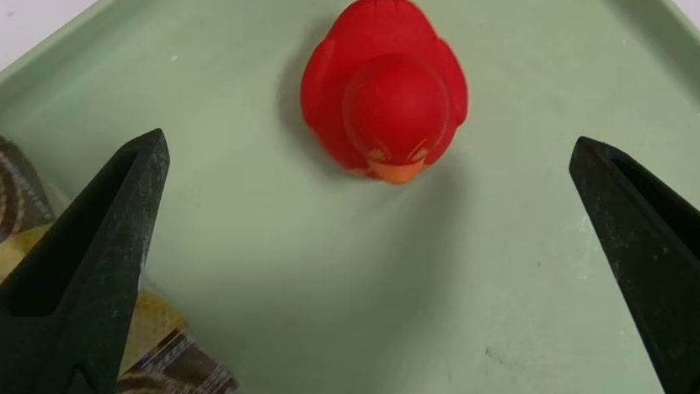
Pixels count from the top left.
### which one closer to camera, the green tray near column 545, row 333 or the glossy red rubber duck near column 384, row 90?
The glossy red rubber duck.

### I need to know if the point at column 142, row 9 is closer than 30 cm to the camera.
Yep.

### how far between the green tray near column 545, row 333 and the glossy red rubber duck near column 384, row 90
9.0 cm.

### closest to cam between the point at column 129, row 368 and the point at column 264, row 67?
The point at column 129, row 368.

